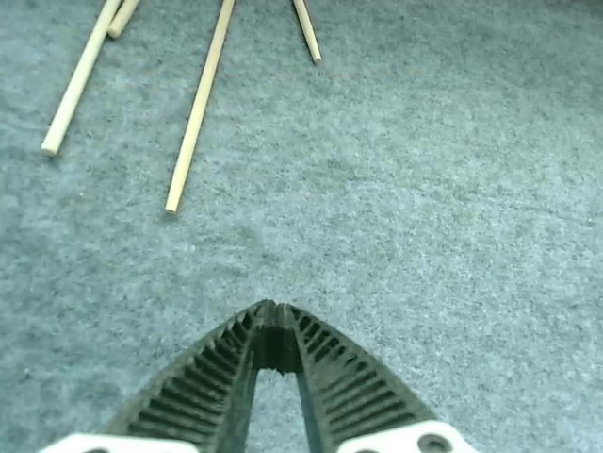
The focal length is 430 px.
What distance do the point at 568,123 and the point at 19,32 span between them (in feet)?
1.043

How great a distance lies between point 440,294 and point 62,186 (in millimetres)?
176

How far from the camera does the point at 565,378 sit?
0.201 metres

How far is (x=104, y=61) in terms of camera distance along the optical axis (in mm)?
211

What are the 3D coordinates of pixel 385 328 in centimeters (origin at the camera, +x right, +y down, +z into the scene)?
(3.9, 4.7, 19.0)

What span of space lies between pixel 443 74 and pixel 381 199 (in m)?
0.107

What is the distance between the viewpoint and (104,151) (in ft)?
0.632

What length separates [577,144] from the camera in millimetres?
270

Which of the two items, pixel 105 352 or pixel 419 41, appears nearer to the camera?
pixel 105 352

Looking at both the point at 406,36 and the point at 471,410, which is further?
the point at 406,36

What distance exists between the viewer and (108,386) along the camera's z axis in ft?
0.508

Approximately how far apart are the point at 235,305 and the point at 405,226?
93 millimetres

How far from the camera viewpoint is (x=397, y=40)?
0.882 ft

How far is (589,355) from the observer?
0.686 feet

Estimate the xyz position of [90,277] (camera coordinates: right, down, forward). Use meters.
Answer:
(-0.082, 0.022, 0.170)

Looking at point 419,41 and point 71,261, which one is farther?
point 419,41

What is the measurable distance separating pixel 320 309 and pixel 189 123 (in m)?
0.107

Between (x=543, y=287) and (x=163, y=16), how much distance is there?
0.807 feet

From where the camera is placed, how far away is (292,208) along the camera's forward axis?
20.3 cm

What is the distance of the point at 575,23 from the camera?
12.80 inches

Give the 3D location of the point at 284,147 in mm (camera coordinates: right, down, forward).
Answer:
(-7, -38, 217)
